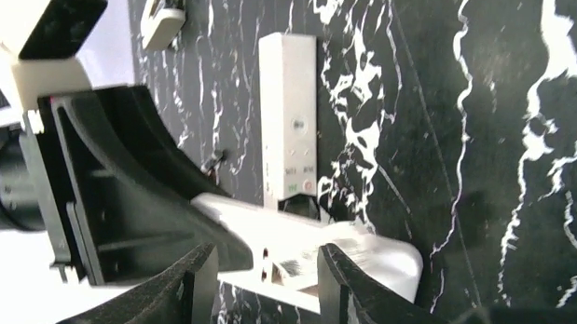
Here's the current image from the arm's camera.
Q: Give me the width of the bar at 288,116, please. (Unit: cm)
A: ~3.5 centimetres.
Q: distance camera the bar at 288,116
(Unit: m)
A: ~0.247 metres.
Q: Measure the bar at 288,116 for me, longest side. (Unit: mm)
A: ~99 millimetres.
